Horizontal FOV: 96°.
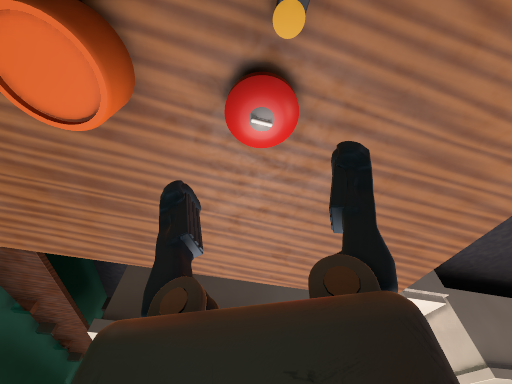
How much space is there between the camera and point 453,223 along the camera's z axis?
1.326 feet

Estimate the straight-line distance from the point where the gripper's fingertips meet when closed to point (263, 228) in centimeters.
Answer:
30.8

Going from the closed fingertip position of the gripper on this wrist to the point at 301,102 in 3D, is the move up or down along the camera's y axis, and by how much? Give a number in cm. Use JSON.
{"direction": "up", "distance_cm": 9.8}

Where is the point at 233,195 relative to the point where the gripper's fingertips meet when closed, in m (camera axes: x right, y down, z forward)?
(-0.038, 0.013, 0.246)

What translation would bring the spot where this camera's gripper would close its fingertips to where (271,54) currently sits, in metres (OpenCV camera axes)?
(0.014, -0.135, 0.115)

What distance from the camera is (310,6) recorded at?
21.2 centimetres

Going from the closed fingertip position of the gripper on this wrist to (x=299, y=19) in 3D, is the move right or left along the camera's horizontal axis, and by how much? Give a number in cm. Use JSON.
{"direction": "right", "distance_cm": 3.5}

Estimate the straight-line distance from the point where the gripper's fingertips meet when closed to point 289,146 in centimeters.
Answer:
19.8

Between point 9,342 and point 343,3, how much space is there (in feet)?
5.979

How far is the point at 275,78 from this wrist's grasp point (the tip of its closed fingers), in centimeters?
15.5

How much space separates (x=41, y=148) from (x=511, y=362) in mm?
2363

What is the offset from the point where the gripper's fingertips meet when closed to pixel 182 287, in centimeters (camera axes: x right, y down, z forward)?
(-2.6, 3.8, -4.9)

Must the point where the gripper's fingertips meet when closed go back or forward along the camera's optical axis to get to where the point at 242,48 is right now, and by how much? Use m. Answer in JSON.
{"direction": "forward", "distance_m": 0.112}

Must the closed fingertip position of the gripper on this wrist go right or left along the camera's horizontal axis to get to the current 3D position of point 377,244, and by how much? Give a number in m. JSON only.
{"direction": "right", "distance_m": 0.034}

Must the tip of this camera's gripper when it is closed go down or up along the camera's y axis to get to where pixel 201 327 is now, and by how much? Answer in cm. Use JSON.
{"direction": "down", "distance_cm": 3.6}

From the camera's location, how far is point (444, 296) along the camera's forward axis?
5.238 ft

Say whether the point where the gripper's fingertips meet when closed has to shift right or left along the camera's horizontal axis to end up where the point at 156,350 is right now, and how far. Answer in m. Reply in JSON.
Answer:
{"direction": "left", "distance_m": 0.022}

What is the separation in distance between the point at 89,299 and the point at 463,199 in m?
2.588

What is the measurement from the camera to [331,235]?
0.432 m

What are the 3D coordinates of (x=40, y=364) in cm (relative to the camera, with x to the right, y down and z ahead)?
(-131.4, 105.2, 139.9)
